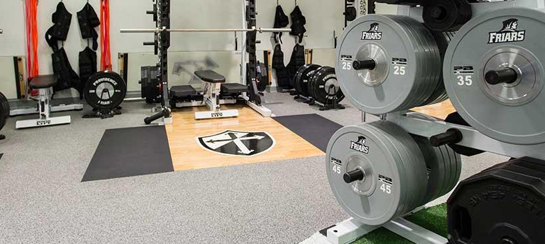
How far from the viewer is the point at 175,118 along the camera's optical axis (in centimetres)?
507

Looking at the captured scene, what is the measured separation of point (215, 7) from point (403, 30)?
5.52m

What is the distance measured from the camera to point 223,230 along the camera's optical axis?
2114 millimetres

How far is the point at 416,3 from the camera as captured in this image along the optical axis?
169 cm

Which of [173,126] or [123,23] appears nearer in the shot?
[173,126]

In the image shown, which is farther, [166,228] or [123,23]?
[123,23]

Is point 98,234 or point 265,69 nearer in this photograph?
point 98,234

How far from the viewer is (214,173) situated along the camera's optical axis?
302 cm

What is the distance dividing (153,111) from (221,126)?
1298mm

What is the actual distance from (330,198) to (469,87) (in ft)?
4.28

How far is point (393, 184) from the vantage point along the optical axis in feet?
5.61

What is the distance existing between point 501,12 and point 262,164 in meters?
2.22

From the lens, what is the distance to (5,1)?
5573 millimetres

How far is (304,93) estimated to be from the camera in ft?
19.9

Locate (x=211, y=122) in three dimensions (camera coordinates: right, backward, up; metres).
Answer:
(-0.76, -4.88, 0.00)

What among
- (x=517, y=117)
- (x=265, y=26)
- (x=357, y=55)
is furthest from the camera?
(x=265, y=26)

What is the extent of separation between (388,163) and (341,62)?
55 centimetres

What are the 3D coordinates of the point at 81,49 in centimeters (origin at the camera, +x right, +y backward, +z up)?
(-295, -606, 113)

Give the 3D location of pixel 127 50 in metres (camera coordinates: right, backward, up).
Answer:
(-2.31, -6.26, 1.14)

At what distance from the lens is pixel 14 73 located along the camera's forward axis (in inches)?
220

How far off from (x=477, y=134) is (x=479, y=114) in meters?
0.14

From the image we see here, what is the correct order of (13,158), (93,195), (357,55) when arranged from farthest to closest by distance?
(13,158), (93,195), (357,55)

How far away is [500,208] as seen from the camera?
49.8 inches
